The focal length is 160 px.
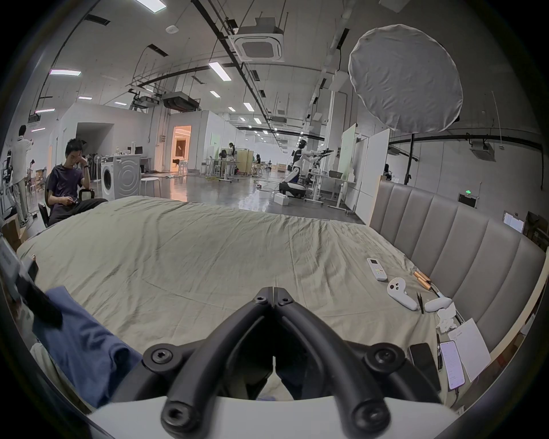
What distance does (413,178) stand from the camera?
6.129 meters

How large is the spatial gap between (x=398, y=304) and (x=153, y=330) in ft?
2.120

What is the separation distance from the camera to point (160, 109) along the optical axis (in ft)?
16.021

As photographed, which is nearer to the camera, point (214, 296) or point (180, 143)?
point (214, 296)

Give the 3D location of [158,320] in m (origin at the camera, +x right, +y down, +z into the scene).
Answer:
(-0.245, 0.212, 0.239)

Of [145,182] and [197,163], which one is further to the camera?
[197,163]

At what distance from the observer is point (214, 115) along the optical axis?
6059 mm

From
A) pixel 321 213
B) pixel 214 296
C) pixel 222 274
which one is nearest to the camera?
pixel 214 296

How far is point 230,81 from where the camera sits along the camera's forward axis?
16.264 feet

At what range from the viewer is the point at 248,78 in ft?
15.060

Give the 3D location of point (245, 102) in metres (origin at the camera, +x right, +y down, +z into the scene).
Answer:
(-1.335, -5.336, 6.054)

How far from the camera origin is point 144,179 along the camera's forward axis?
75.12 inches

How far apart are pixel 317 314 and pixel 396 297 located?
11.14 inches

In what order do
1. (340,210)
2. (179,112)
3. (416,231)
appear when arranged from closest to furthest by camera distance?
(416,231)
(340,210)
(179,112)

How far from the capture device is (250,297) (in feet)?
1.215

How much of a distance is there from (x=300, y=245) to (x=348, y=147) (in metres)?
3.950

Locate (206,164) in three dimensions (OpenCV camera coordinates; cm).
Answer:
(-294.7, -239.8, 632.7)

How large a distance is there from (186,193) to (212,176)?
2498 millimetres

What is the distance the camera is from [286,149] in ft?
21.862

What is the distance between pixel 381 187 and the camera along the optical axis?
3.057 feet

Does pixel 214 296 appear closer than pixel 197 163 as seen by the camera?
Yes

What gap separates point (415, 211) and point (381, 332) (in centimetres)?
63.2

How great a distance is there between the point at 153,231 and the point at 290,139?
23.128 feet
